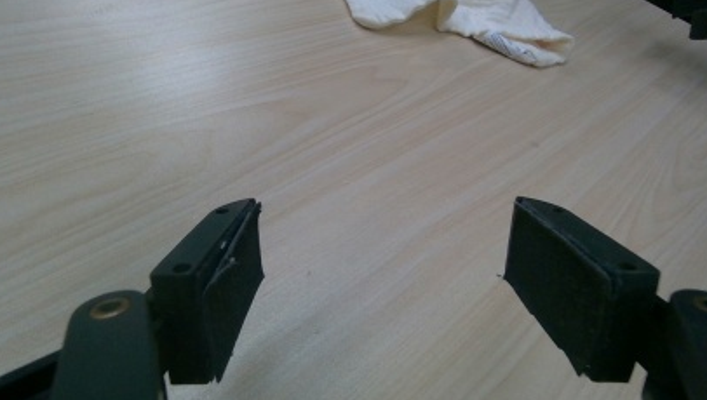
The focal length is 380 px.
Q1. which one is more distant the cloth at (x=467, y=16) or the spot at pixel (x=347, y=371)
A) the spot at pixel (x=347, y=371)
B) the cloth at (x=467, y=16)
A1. B

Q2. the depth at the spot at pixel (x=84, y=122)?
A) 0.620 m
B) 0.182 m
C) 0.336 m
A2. B

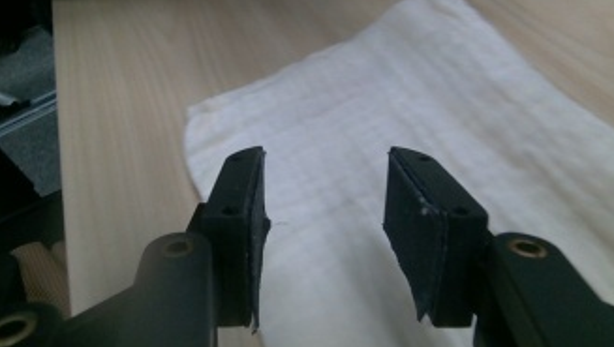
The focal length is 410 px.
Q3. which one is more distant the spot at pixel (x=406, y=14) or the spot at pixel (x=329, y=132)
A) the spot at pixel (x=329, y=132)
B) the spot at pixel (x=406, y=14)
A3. B

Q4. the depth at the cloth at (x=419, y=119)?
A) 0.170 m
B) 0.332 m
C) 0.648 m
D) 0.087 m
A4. A

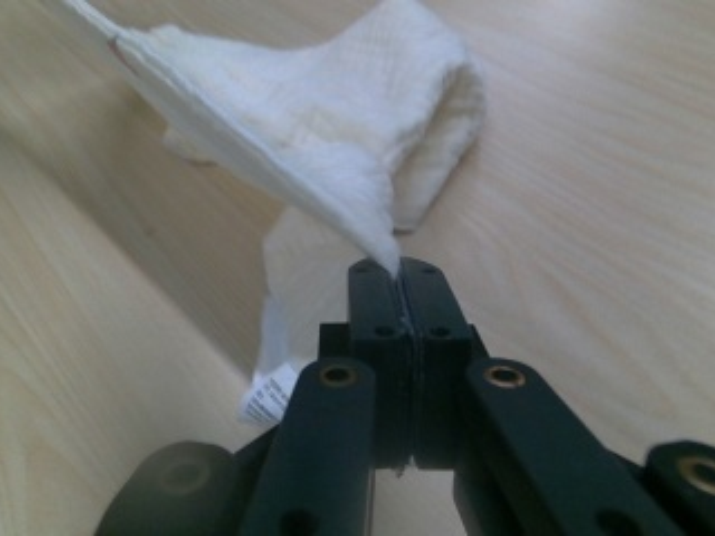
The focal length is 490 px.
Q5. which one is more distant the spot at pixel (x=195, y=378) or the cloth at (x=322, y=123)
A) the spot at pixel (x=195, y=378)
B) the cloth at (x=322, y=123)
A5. B

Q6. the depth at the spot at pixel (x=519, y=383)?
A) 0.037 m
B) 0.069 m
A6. B

